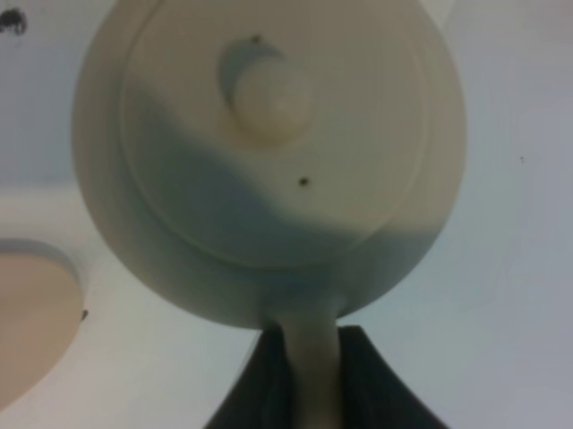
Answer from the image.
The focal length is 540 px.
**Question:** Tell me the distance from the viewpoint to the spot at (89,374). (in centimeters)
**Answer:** About 34.6 centimeters from the camera.

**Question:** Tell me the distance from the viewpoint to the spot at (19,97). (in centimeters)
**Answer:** About 20.4 centimeters from the camera.

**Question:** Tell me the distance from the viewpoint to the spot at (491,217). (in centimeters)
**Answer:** About 39.5 centimeters from the camera.

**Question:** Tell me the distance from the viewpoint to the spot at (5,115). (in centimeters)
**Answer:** About 20.4 centimeters from the camera.

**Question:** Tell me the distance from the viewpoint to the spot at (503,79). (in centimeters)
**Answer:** About 36.7 centimeters from the camera.

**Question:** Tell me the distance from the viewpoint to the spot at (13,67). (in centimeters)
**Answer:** About 19.5 centimeters from the camera.

